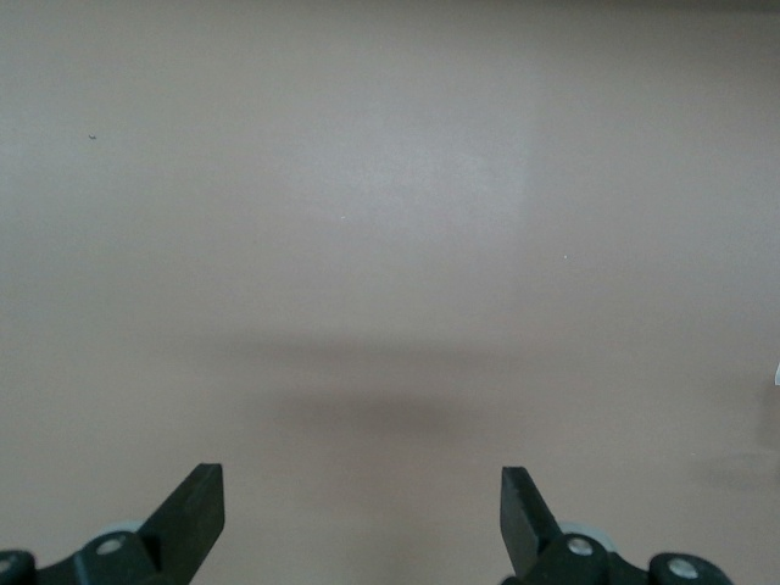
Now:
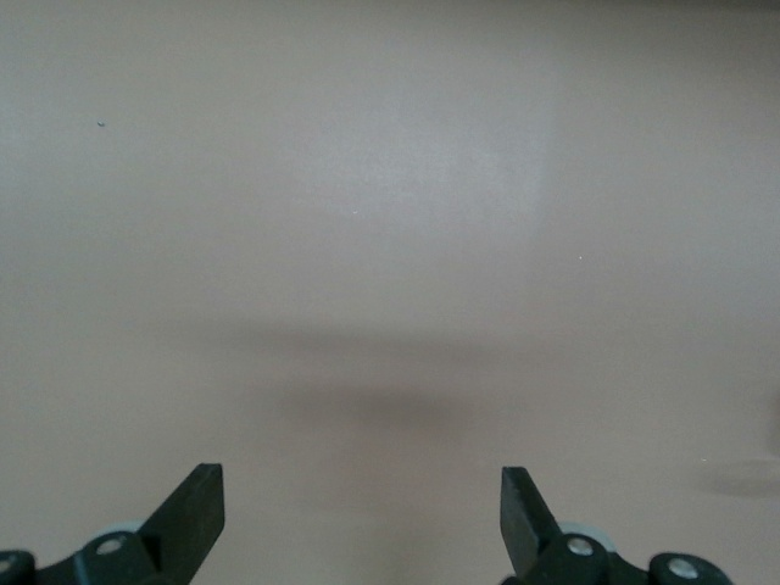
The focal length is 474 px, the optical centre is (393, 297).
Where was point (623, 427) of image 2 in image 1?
[614, 423]
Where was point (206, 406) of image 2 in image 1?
[201, 412]
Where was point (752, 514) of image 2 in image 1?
[745, 507]
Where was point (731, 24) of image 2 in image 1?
[706, 25]
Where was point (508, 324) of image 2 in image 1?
[497, 324]
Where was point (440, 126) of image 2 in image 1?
[424, 131]
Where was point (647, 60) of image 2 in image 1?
[625, 61]
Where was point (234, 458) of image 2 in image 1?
[234, 462]
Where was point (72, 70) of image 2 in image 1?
[63, 85]
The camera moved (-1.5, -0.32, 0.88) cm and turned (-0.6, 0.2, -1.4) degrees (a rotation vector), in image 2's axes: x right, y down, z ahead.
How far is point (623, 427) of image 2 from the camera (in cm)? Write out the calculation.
In image 1: (614, 423)
Lens distortion: small
Without the rotation = (614, 423) rotated by (0.6, -0.2, 1.4) degrees = (608, 423)
Disparity in x = 608 - 623 = -15 px
Pixels from centre = 608 - 393 = 215 px
Depth = (focal length * move right - pixels from centre * move ahead) / disparity = (474 * (-1.5) - 215 * 0.88) / (-15) = (-711 - 189.2) / (-15) = -900.2 / (-15) = 60.0 cm
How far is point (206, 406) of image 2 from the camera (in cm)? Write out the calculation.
In image 1: (201, 412)
Lens distortion: small
Without the rotation = (201, 412) rotated by (0.6, -0.2, 1.4) degrees = (197, 402)
Disparity in x = 197 - 206 = -9 px, too small to triangulate
Estimated depth ≈ 58.2 cm
